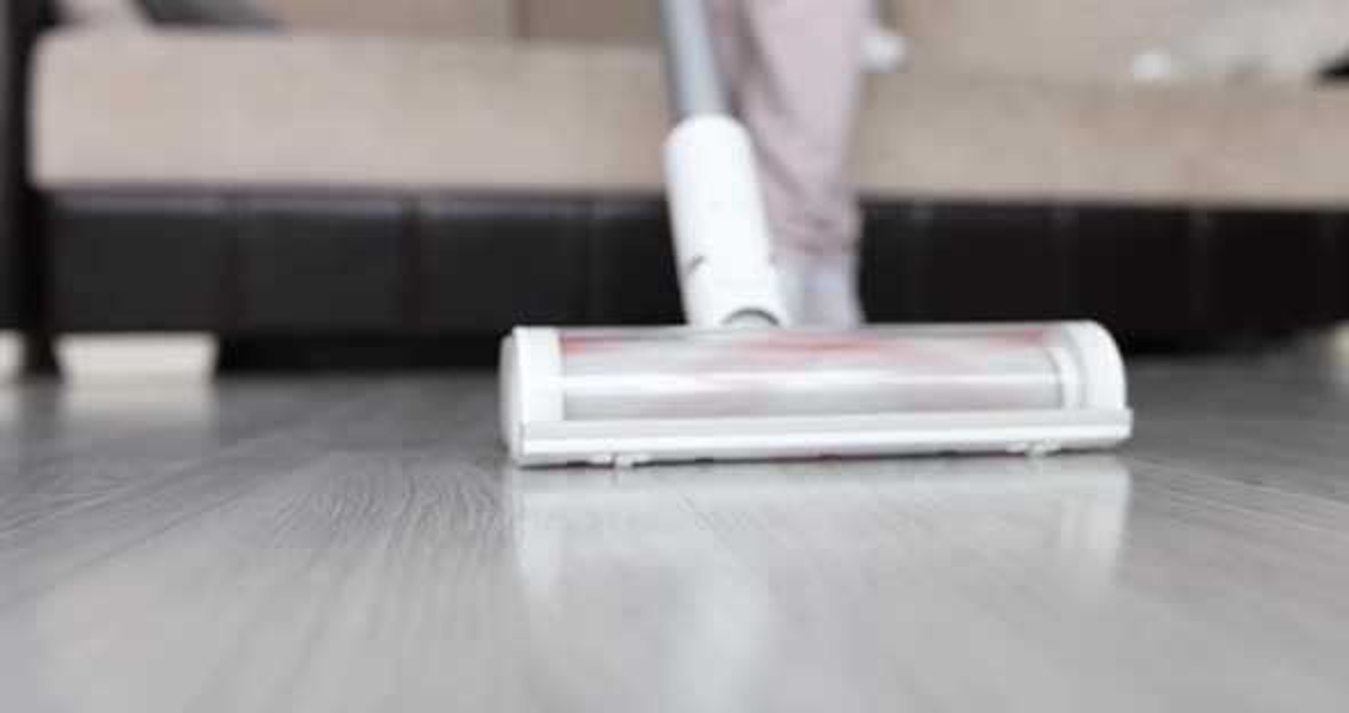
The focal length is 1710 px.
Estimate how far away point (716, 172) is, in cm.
77.9
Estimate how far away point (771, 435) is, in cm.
66.4
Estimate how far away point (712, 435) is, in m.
0.662
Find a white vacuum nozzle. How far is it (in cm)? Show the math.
Position in the image: (808, 391)
Edge pixels: (501, 396), (1123, 387)
Span in pixels = sqrt((1123 - 501)^2 + (396 - 387)^2) = 622 px
Physical span ≈ 24.5 cm
Depth = focal length * physical span / span in pixels = 1710 * 24.5 / 622 = 67.4 cm
